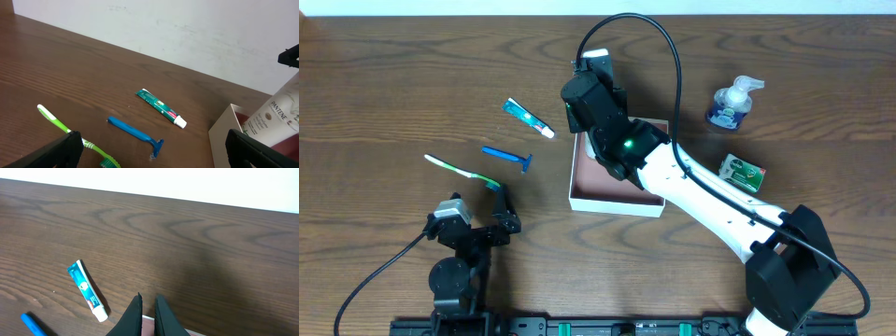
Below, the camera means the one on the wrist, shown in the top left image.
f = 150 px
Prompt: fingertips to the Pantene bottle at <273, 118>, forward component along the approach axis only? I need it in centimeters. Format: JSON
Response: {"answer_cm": 11.4}

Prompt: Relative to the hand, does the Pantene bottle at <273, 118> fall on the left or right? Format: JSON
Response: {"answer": "right"}

